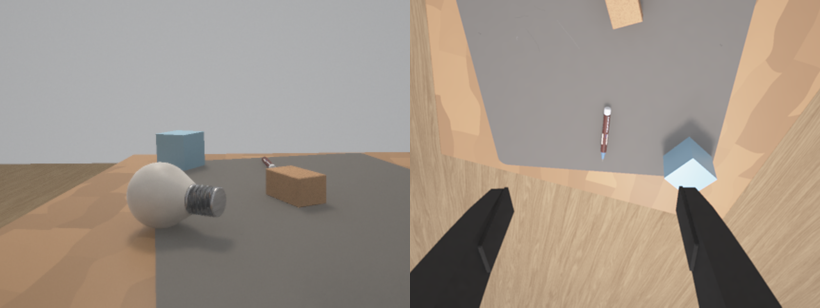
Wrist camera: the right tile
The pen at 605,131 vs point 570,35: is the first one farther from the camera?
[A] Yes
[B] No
[A]
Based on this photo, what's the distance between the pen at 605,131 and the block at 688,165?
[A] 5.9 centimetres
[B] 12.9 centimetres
[B]
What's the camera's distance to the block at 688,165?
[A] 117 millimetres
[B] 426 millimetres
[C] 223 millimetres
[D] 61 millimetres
[B]
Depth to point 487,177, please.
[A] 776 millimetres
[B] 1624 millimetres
[B]
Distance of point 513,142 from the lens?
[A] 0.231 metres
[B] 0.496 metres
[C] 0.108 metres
[B]
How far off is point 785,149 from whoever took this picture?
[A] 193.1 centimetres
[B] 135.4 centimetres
[B]
